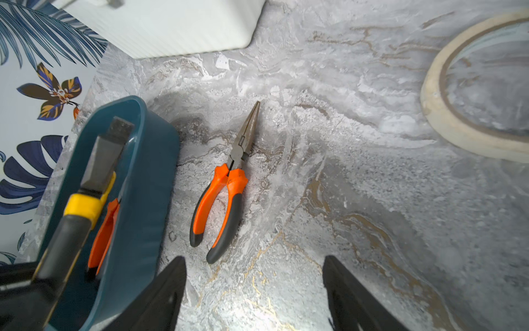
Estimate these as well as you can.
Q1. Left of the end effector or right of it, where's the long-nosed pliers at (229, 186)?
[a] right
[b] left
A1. b

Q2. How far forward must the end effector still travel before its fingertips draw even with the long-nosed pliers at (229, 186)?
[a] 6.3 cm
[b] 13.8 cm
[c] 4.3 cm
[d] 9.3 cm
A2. d

